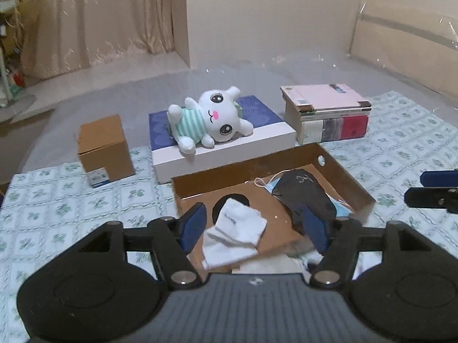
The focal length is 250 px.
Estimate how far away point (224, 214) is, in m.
0.41
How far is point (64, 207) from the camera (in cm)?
43.3
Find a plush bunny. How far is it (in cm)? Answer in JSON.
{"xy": [210, 120], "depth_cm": 53.0}
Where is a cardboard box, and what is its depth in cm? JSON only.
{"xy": [104, 157], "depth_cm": 48.6}
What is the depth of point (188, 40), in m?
1.23
